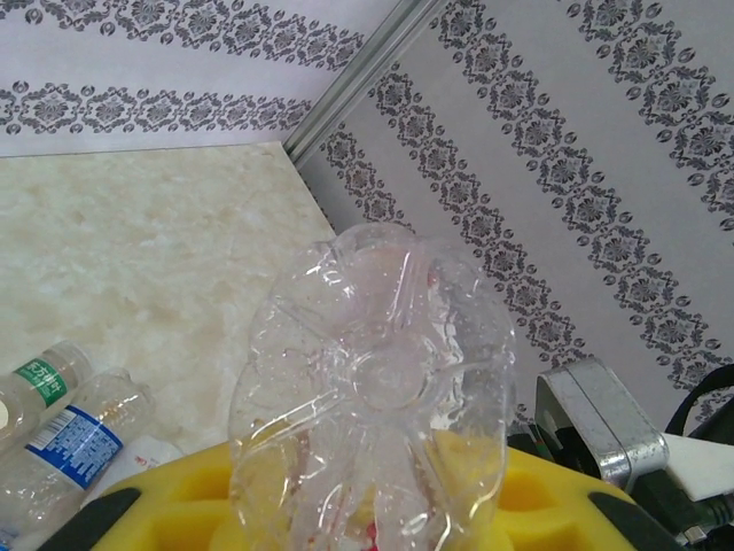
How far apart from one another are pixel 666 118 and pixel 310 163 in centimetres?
53.5

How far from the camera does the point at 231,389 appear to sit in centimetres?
51.4

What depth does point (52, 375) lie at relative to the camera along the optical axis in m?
0.367

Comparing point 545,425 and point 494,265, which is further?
point 494,265

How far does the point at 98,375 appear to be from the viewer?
39.2cm

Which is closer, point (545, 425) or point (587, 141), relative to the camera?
point (545, 425)

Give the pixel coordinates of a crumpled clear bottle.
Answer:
[367,390]

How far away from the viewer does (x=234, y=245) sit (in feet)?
2.019

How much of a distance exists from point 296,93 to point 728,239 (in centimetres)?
58.6

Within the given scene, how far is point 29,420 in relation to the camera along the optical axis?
347 millimetres

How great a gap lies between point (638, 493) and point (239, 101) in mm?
625

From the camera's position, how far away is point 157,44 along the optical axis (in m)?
0.458

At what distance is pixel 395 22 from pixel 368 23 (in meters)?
0.039

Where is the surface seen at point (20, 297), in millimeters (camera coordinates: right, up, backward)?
(-320, -18, -421)

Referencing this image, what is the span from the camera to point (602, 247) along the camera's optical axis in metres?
0.571

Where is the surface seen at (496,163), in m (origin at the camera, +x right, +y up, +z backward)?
(0.189, 0.159, -0.621)

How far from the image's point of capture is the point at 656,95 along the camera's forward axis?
1.627ft

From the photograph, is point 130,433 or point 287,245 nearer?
point 130,433
